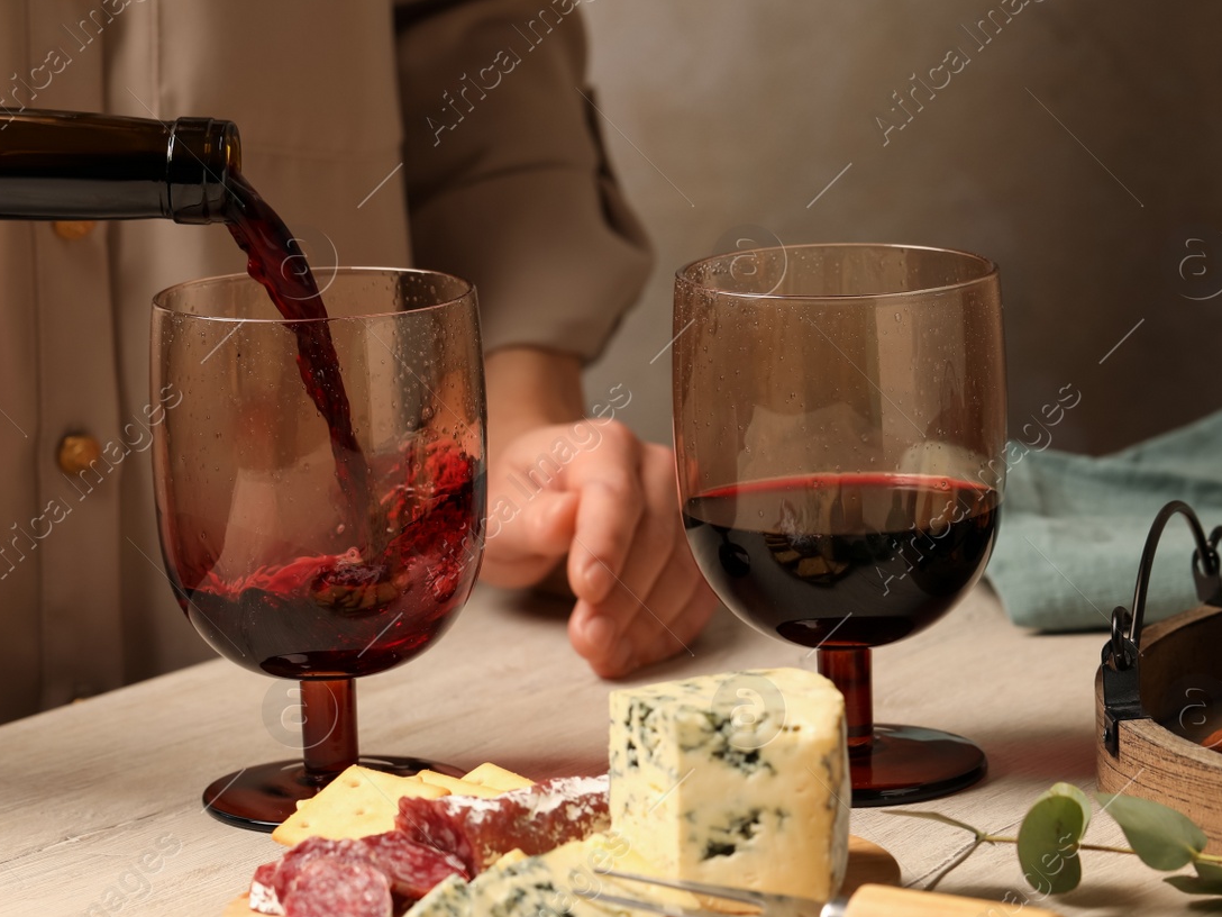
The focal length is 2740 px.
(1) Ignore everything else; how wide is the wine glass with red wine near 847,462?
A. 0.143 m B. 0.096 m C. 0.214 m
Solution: B.
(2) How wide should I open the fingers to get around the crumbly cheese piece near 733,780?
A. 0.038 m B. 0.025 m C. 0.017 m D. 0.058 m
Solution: D.
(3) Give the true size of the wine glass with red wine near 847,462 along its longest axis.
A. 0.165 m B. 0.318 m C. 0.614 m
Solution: A.
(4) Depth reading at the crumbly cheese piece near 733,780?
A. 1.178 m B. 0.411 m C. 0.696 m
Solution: C.
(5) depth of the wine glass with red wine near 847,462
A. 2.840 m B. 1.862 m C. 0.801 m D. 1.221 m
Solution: C.
